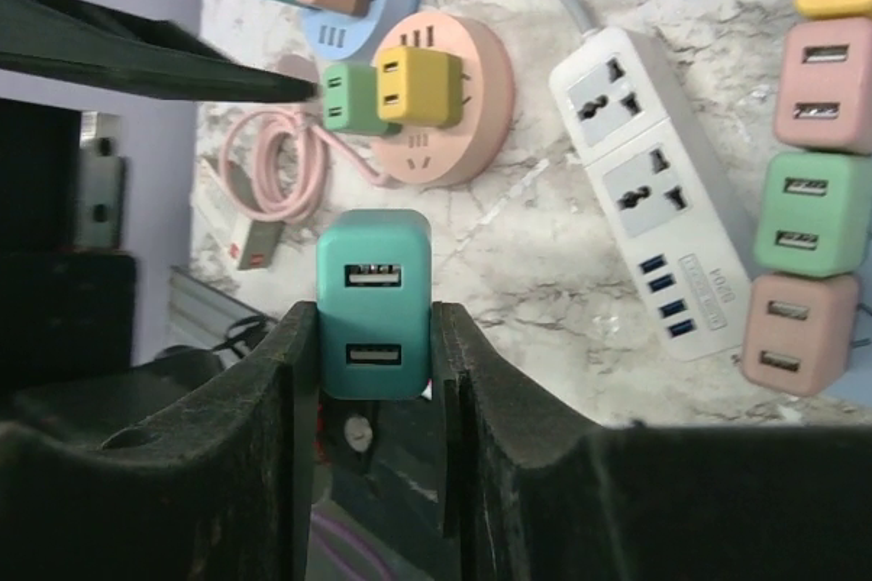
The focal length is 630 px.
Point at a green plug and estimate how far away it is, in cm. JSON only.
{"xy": [820, 189], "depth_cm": 20.4}
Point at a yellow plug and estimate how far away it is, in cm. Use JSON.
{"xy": [419, 73], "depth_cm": 34.6}
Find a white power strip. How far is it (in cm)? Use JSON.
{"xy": [678, 218], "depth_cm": 27.9}
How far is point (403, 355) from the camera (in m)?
0.14
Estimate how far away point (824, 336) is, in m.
0.20
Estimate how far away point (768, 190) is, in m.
0.21
